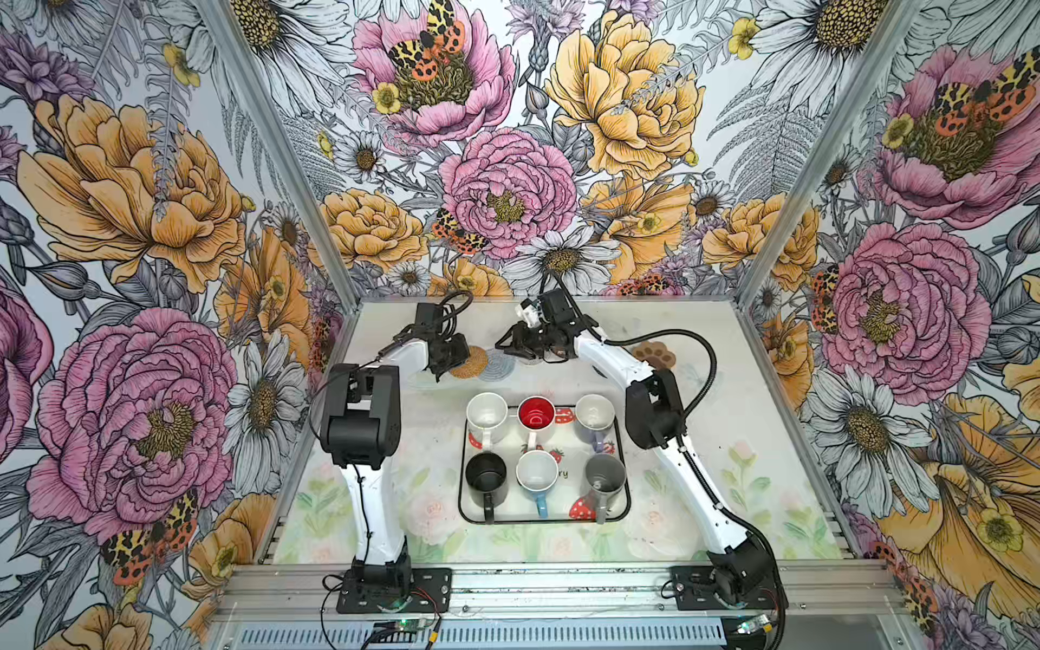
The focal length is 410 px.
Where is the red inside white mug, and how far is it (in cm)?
(536, 414), 96.5 cm
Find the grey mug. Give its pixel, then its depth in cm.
(604, 476), 86.0 cm
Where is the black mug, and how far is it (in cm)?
(486, 476), 87.5 cm
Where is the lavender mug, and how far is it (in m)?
(597, 411), 0.934 m
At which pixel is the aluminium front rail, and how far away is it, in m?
(244, 592), 0.767 m
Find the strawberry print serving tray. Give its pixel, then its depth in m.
(561, 478), 0.892 m
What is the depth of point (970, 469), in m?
0.64
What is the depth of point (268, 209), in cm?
89.6
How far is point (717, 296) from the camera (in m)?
1.30
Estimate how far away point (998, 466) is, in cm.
60.0
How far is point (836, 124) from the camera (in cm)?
87.7
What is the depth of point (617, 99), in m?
0.87
